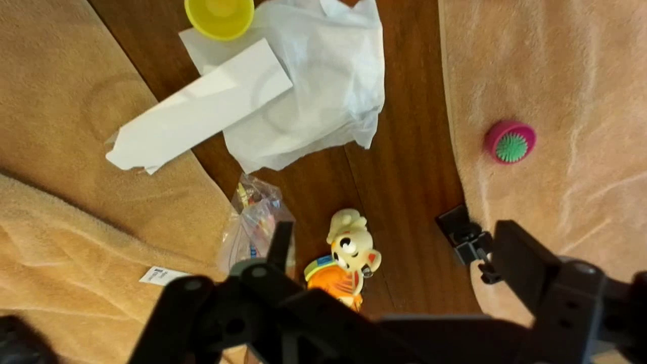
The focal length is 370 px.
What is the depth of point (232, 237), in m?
0.461
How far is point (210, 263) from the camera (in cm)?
53.9
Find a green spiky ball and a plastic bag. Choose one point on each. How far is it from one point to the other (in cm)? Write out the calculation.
Green spiky ball: at (513, 144), depth ≈ 47.5 cm
Plastic bag: at (322, 34), depth ≈ 38.7 cm
Gap across the image ≈ 26.6 cm
Depth gap = 47.5 - 38.7 = 8.8 cm
Straight-line distance = √(gap across the image² + depth gap²) = √(26.6² + 8.8²) = 28.0 cm
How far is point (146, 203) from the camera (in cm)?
46.6
